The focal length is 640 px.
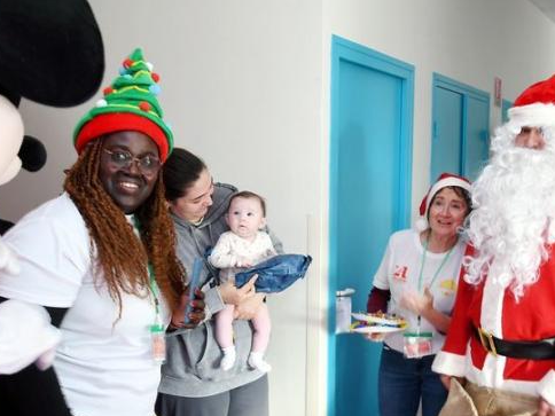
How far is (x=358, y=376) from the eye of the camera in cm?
331

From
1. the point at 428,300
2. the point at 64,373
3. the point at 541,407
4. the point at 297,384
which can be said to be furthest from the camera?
the point at 297,384

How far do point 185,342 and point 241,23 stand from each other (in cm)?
156

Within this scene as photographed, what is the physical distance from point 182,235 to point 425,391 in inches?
44.8

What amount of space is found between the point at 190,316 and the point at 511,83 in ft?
13.3

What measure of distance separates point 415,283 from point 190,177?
995mm

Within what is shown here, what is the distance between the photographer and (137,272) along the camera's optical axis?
153 cm

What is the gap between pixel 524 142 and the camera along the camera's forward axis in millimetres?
2205

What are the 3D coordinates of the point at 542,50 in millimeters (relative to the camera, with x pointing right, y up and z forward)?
(2480, 1468, 5822)

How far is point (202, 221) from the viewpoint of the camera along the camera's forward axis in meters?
2.43

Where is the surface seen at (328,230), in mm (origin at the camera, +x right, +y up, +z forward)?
(237, -106, 2944)

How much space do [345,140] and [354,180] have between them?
23cm

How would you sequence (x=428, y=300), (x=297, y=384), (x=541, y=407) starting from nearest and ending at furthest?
(x=541, y=407) → (x=428, y=300) → (x=297, y=384)

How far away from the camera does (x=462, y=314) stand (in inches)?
86.9

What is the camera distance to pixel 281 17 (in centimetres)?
292

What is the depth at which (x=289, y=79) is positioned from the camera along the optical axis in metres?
2.91

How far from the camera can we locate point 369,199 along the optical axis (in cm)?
334

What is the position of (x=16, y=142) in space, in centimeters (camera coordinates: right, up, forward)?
(-39, 10, 98)

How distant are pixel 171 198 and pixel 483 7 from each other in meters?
3.21

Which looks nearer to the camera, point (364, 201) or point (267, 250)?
point (267, 250)

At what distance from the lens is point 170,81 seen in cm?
319
